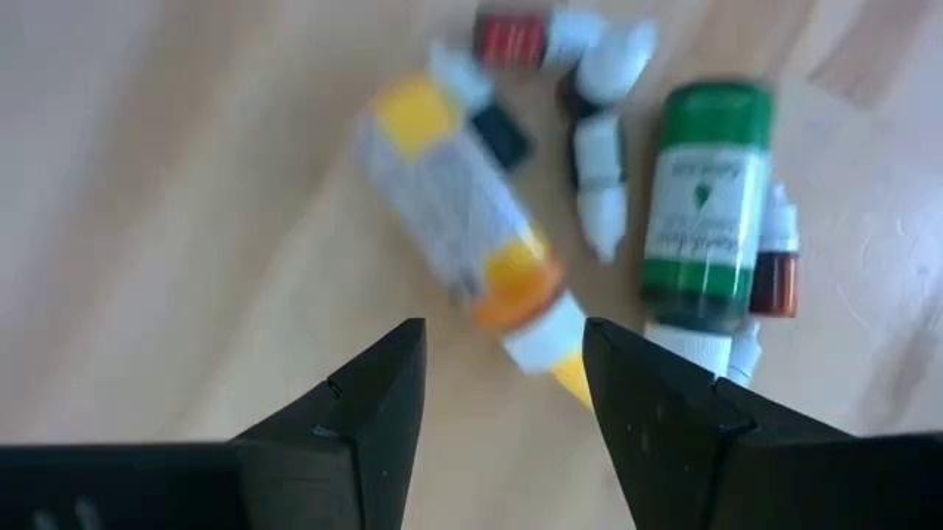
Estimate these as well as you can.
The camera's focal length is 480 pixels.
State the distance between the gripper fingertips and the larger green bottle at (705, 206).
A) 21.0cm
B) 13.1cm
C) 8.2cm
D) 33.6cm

C

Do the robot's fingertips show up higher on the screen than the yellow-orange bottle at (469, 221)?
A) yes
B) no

B

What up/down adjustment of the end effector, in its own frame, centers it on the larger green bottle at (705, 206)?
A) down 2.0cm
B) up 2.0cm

B

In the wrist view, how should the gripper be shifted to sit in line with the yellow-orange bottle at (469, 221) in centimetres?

left 1.1cm, up 1.9cm

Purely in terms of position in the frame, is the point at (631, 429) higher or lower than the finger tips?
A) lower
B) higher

A

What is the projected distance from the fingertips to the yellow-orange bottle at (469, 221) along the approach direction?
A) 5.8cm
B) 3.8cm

B

